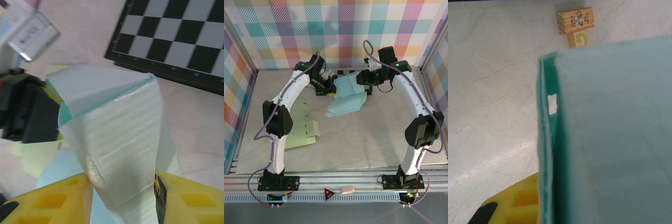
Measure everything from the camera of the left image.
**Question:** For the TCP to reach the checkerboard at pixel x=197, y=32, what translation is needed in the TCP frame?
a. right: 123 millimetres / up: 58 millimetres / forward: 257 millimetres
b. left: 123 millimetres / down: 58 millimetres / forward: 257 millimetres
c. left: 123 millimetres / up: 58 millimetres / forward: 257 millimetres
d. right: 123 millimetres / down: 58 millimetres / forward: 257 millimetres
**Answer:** a

